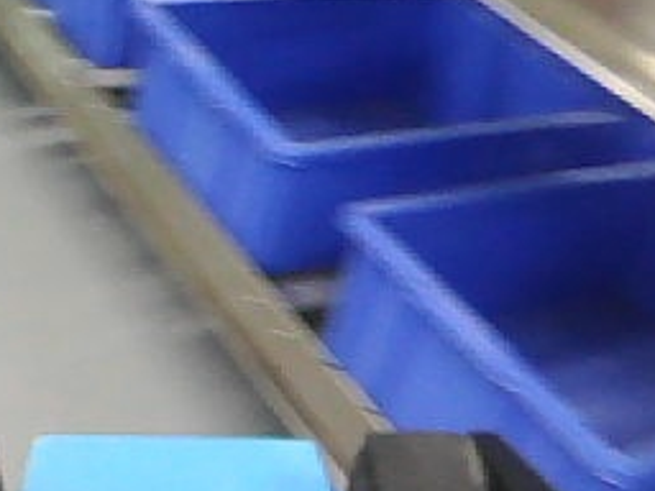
| camera-nearest of the spot at pixel column 474, row 141 and the spot at pixel column 571, row 44 | the spot at pixel column 571, row 44 |
| farther one between the spot at pixel column 385, row 49 and the spot at pixel column 308, row 384 | the spot at pixel column 385, row 49 |
| sensor-to-spot at pixel column 103, row 52 distance | 5 ft |
| estimated 3D distance, the spot at pixel column 103, row 52 to the spot at pixel column 308, row 384 | 2 ft |
| depth reading for the spot at pixel column 285, row 413 | 4 ft |
| estimated depth of the spot at pixel column 579, row 349 | 5 ft |
| 3D dist the spot at pixel column 285, row 413 to the spot at pixel column 474, row 141 | 1 ft |
